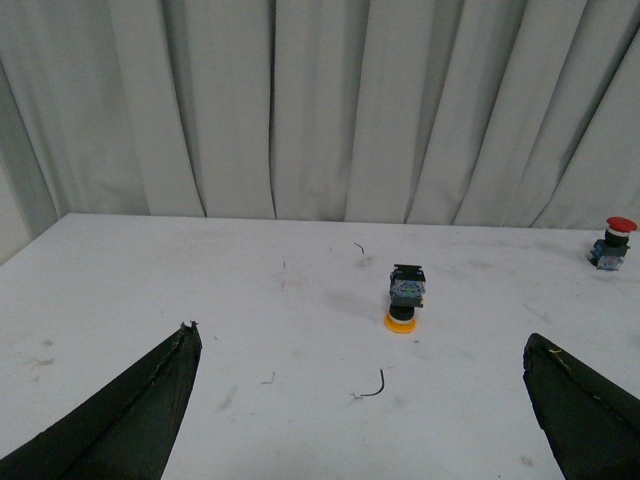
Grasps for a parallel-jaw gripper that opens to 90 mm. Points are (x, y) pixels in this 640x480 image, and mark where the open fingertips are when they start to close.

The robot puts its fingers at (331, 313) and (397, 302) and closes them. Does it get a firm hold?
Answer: No

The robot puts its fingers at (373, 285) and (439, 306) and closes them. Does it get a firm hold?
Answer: Yes

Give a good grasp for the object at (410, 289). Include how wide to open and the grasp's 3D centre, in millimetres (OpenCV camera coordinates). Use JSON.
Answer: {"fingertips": [[375, 305], [433, 285]], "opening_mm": 85, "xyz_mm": [97, 57, 456]}

